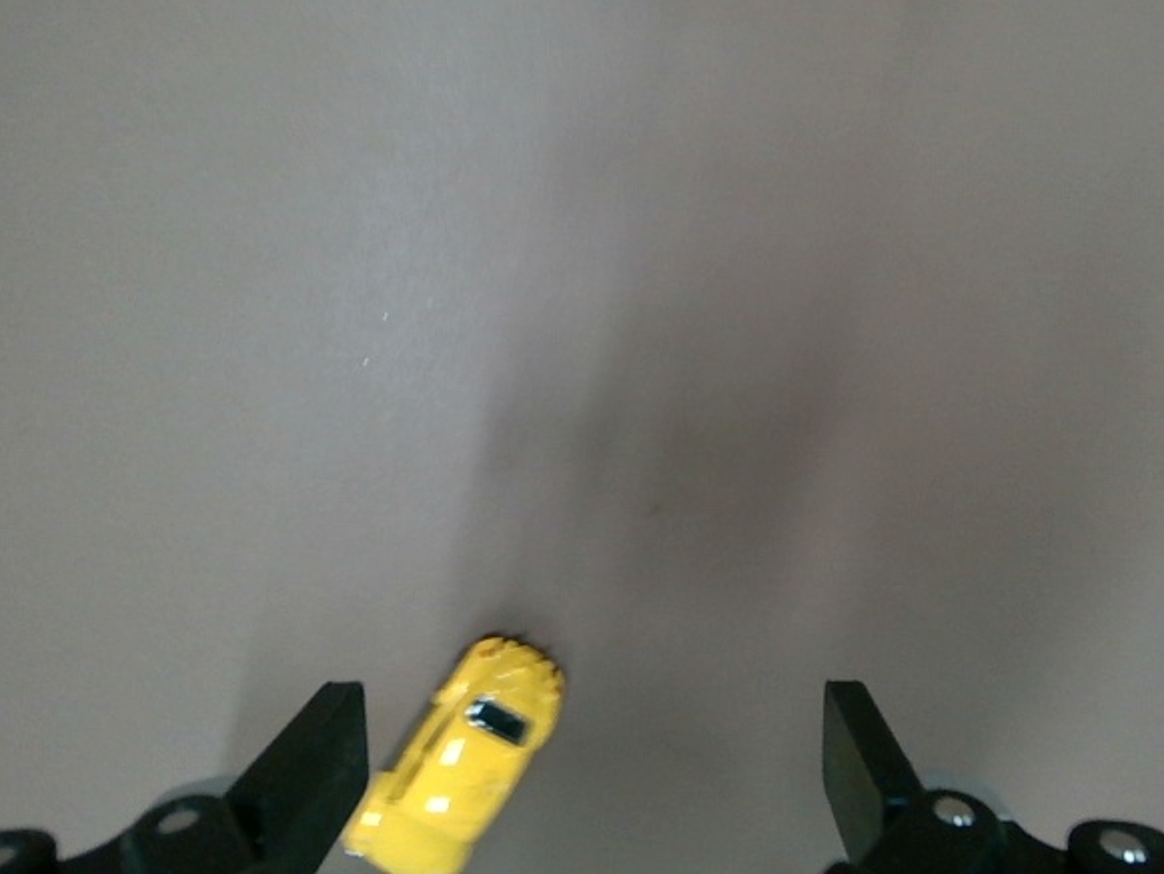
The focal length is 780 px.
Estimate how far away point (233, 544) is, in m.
0.29
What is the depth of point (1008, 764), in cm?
35.0
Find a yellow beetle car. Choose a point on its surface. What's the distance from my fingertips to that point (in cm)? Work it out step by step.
Where the fingertips would meet: pixel (596, 695), depth ~ 16.4 cm
Yellow beetle car: pixel (419, 822), depth ~ 27.8 cm
Ahead = object depth - fingertip depth = 27.8 - 16.4 = 11.4 cm
Right of the fingertips ~ -7.1 cm
Down from the fingertips ~ 9.0 cm
Total distance = sqrt(ahead**2 + right**2 + down**2) = sqrt(11.4**2 + (-7.1)**2 + 9.0**2) = 16.2 cm
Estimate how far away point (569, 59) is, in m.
0.28
